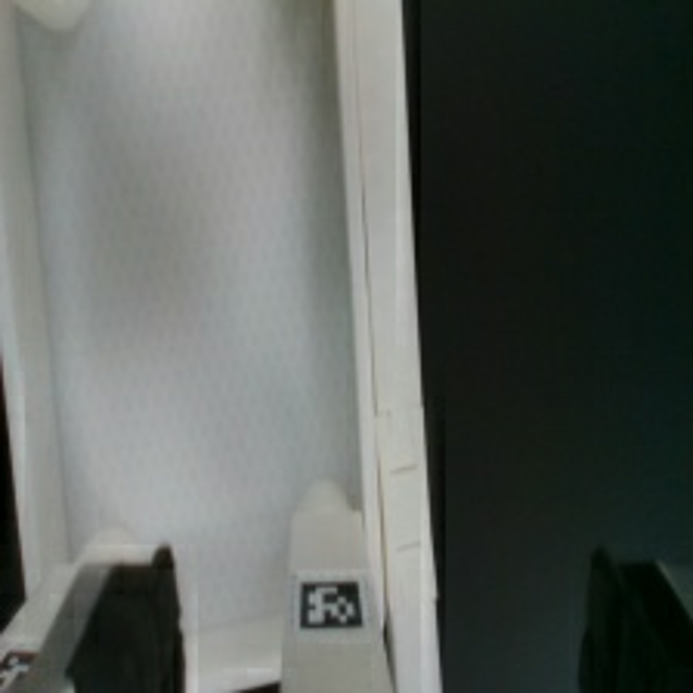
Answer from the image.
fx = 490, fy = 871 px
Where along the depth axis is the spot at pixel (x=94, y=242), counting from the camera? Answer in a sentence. The spot at pixel (x=94, y=242) lies at roughly 0.230 metres from the camera.
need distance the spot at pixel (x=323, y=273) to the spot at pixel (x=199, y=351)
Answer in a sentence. Measured point to point, the spot at pixel (x=323, y=273) and the spot at pixel (x=199, y=351) are 0.064 metres apart.
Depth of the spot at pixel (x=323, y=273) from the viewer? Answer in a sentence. The spot at pixel (x=323, y=273) appears at a camera distance of 0.240 metres.
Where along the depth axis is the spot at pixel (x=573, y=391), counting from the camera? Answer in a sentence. In camera coordinates, the spot at pixel (x=573, y=391) has a depth of 0.255 metres.
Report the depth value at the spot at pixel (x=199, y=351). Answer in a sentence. As far as I can tell, the spot at pixel (x=199, y=351) is 0.238 metres from the camera.
